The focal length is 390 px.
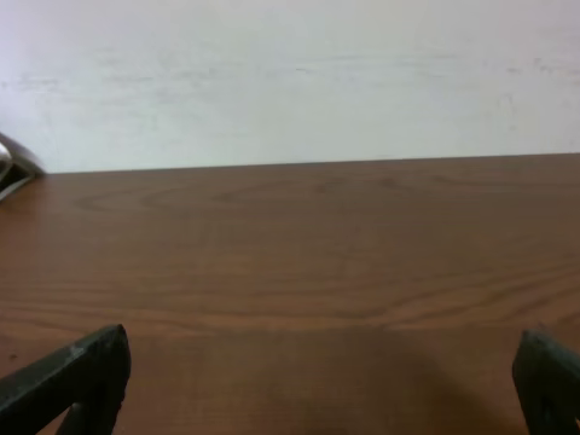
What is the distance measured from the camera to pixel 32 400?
69 millimetres

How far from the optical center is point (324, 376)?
280 mm

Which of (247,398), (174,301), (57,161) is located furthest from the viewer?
(57,161)

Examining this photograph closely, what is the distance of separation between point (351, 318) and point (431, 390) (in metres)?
0.09

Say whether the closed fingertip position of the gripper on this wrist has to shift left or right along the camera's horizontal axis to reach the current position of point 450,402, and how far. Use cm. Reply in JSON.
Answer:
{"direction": "right", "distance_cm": 9.8}

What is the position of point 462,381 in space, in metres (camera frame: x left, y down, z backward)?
(-0.120, 0.114, -0.263)

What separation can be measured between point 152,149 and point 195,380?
41.8 centimetres

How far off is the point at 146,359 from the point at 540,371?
292 mm

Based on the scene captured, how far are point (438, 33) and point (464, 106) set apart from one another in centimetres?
10.9

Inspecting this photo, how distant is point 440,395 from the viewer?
256mm

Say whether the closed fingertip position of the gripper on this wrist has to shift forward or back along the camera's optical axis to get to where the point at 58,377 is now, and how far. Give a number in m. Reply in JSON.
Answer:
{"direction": "back", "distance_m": 0.020}

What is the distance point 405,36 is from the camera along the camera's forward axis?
50.1 cm

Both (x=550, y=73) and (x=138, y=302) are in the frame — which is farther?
(x=550, y=73)

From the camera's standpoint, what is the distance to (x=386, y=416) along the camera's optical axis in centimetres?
24.9

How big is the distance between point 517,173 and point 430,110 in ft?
0.49

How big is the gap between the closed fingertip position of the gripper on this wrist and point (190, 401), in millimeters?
216

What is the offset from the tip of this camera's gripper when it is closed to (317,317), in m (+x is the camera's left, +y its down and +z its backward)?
(-0.016, 0.049, -0.234)

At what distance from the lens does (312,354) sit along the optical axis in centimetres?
29.6

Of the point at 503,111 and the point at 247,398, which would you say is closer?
the point at 247,398

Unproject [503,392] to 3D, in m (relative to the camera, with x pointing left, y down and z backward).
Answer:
(-0.144, 0.118, -0.253)

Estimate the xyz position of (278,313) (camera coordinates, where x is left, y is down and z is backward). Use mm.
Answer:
(9, 82, -337)

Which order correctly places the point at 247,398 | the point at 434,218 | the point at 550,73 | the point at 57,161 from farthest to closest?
the point at 57,161, the point at 550,73, the point at 434,218, the point at 247,398

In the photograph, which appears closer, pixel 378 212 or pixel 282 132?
pixel 378 212

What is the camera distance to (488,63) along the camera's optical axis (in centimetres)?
50.6

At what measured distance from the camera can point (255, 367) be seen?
0.960 feet

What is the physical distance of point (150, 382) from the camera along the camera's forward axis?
0.957 ft

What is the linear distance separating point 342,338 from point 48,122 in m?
0.55
